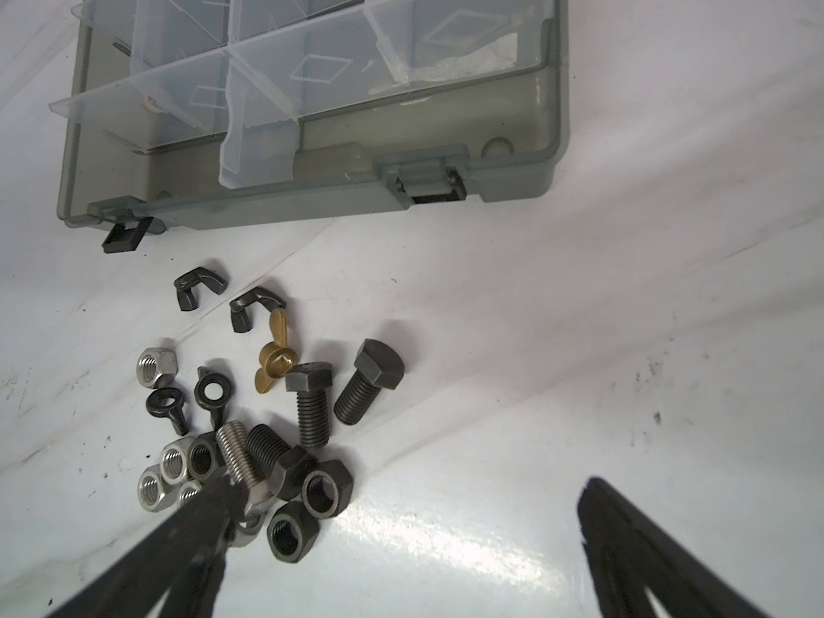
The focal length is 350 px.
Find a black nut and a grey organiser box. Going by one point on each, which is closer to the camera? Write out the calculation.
Black nut: at (327, 487), depth: about 19.2 cm
Grey organiser box: at (447, 158), depth: about 13.6 cm
Compare the depths: 13.6 < 19.2
Closer: grey organiser box
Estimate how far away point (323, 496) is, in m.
0.19
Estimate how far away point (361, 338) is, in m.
0.20
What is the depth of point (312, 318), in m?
0.21
